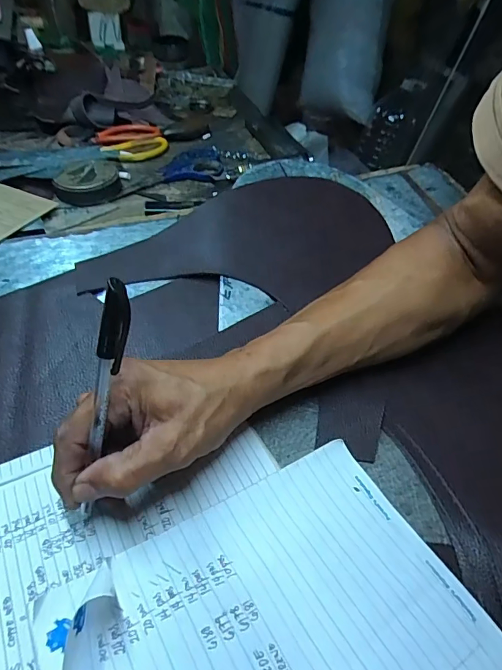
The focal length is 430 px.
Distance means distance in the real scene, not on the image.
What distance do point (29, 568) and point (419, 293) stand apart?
0.310 metres

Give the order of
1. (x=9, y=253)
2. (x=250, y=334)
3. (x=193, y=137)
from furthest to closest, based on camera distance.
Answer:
1. (x=193, y=137)
2. (x=9, y=253)
3. (x=250, y=334)

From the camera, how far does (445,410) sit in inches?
13.45

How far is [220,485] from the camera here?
0.282m

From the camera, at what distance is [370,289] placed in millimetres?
323

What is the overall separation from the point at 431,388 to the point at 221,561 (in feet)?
0.699

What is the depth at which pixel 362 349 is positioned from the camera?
31.9 cm

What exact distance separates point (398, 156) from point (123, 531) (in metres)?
1.809

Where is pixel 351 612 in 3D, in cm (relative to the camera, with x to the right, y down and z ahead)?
(5.3, 14.6, 22.8)

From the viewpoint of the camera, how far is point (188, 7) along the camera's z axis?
3.018 ft

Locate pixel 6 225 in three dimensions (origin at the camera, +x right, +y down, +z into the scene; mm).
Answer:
(-255, -114, 452)

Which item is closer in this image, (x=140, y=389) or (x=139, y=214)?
(x=140, y=389)

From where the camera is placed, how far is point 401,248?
34.8 cm

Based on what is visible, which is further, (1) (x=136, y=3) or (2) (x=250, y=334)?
(1) (x=136, y=3)

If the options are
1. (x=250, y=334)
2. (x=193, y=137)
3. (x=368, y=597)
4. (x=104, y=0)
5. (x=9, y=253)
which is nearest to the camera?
(x=368, y=597)

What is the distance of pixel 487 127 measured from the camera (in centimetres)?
27.2

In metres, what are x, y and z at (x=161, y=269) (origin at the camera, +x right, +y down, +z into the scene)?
(-0.087, -0.064, 0.423)

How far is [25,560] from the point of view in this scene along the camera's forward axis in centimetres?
24.7

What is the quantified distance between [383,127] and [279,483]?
172.7 centimetres

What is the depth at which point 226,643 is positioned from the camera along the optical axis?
8.20 inches

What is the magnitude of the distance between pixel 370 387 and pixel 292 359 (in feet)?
0.291

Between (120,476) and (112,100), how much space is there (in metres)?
0.684

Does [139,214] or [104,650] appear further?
[139,214]
